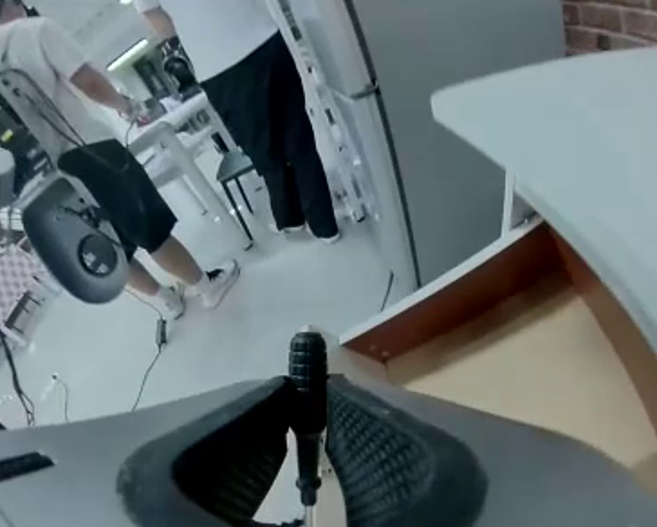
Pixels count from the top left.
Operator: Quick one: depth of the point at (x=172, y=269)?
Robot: I'd say 41.9in.
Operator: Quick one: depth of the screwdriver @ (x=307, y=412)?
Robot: I'd say 4.3in.
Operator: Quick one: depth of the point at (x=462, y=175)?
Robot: I'd say 23.7in.
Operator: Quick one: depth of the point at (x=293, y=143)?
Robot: I'd say 37.5in.
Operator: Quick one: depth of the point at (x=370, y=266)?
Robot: I'd say 42.8in.
